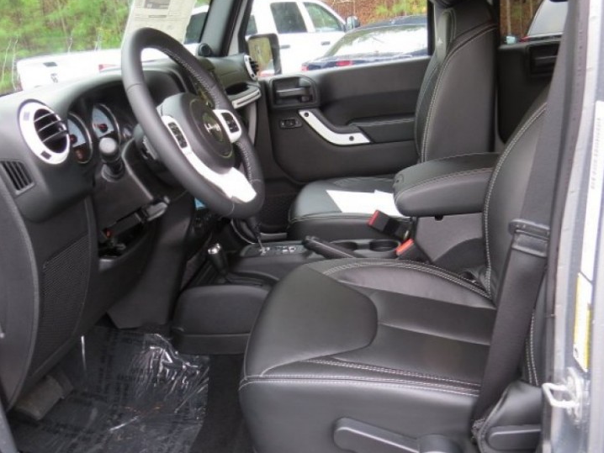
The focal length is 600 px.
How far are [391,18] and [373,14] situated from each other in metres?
0.09

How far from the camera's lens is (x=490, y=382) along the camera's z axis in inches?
36.0

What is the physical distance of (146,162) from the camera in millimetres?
1532

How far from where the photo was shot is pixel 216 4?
2.67m

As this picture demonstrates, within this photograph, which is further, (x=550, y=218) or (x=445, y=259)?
(x=445, y=259)

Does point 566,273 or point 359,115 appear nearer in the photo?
point 566,273

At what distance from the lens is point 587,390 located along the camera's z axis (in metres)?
0.67

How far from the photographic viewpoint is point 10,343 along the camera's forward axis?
115 centimetres

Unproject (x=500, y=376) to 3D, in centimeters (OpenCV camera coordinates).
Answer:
(30, 23, 90)

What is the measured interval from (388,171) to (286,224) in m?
0.54

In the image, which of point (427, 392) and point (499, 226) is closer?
point (427, 392)

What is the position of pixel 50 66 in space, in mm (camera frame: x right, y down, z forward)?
(-698, -445, 1673)

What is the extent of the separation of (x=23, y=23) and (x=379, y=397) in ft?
4.16

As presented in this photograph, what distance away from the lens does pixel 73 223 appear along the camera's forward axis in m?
1.29

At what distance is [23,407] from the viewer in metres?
1.54

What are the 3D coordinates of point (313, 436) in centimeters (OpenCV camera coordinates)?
(2, 37, 106)

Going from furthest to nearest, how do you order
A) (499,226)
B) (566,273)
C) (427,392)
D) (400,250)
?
1. (400,250)
2. (499,226)
3. (427,392)
4. (566,273)

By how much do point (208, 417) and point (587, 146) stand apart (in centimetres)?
139

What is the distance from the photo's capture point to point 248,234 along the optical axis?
232 cm

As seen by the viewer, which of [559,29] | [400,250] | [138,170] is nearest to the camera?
[138,170]

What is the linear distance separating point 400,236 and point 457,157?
1.07 ft

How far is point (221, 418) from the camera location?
173 centimetres

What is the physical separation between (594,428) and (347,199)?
1.54 metres
